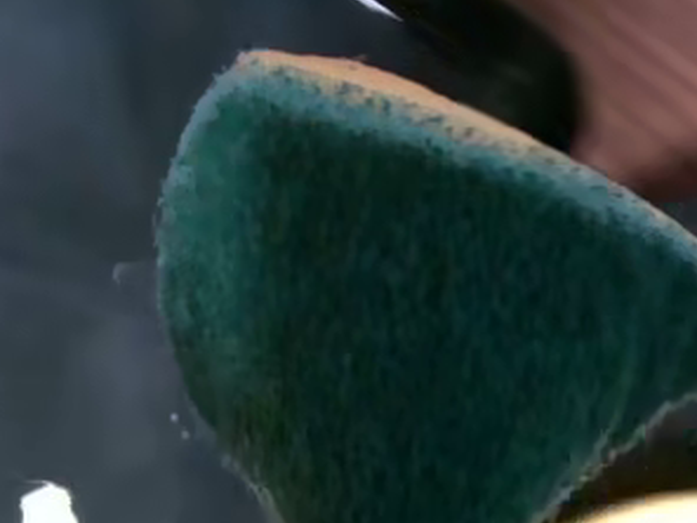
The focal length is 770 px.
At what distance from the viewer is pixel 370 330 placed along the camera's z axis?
0.07 m

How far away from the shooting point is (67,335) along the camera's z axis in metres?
0.24

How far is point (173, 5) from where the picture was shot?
0.784ft

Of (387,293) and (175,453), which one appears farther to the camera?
(175,453)

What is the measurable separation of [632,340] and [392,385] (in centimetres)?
2.3

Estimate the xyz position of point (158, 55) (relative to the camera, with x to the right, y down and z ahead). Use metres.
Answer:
(-0.057, -0.061, 0.239)

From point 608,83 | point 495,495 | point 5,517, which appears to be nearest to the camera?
point 495,495

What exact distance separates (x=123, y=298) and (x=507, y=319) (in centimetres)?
18.8

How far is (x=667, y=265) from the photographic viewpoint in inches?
2.83

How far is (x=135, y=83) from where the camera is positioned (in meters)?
0.24

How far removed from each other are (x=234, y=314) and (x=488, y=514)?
0.03 meters

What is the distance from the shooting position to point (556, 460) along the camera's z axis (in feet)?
0.23

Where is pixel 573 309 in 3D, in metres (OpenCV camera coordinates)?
(0.021, 0.005, 0.071)

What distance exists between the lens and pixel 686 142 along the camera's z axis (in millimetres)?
260

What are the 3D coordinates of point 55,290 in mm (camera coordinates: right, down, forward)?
(-88, 9, 236)

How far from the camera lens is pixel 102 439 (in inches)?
9.36

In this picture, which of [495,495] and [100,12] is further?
[100,12]

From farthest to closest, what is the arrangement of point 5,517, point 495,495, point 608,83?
point 608,83, point 5,517, point 495,495

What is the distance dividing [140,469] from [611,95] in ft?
0.64

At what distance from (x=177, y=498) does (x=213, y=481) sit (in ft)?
0.04

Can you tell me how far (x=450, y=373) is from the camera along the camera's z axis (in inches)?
2.72

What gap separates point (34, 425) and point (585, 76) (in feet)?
0.68

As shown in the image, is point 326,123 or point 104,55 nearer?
point 326,123
